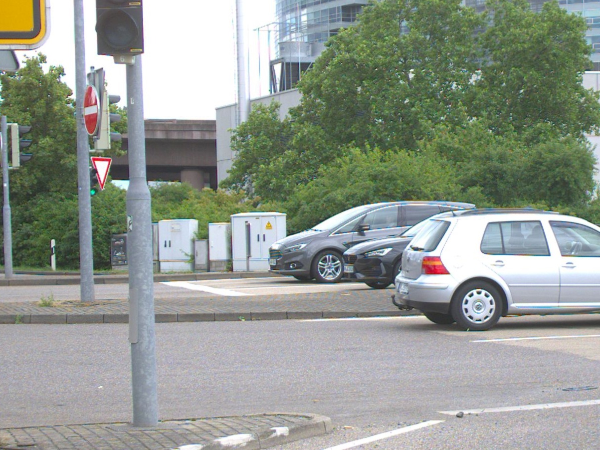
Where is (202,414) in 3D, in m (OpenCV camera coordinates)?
(-0.75, 1.45, 13.20)

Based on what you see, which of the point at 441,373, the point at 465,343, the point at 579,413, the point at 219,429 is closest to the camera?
the point at 219,429

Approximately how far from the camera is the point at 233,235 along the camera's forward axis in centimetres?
5146

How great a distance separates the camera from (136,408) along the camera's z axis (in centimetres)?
1371

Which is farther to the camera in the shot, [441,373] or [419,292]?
[419,292]

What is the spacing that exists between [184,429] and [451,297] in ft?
32.2

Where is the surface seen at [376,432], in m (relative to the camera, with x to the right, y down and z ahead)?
(0.53, 1.44, 11.91)

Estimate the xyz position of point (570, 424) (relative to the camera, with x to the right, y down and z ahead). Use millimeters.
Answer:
(1944, 1425, 12232)

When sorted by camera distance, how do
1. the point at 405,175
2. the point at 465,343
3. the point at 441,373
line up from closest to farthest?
the point at 441,373 → the point at 465,343 → the point at 405,175

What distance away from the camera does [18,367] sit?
17148mm

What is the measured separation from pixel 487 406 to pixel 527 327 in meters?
8.23

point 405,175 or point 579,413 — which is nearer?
point 579,413

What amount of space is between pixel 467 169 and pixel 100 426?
42.6m

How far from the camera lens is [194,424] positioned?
39.5 feet

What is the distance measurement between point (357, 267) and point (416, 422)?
740 inches

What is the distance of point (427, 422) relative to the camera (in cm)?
1250

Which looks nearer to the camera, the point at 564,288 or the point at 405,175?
the point at 564,288

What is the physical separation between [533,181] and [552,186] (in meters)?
0.84

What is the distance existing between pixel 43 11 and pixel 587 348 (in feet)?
31.8

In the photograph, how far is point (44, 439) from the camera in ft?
35.9

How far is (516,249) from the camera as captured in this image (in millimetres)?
21135

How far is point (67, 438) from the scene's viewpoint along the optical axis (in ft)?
36.0

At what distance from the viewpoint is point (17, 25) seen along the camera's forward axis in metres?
10.3
